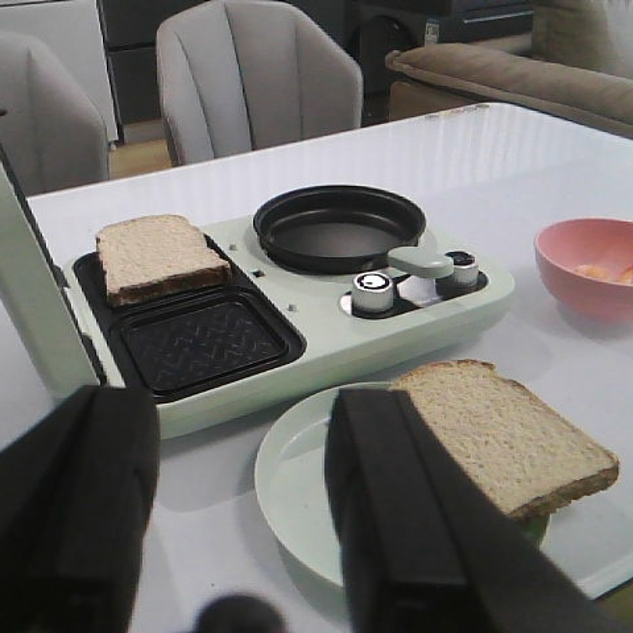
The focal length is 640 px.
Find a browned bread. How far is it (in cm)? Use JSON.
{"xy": [532, 460], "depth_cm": 41.0}
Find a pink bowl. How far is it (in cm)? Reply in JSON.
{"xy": [611, 244], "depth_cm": 62.5}
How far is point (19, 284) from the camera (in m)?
0.350
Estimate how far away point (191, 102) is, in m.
1.339
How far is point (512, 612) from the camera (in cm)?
6.6
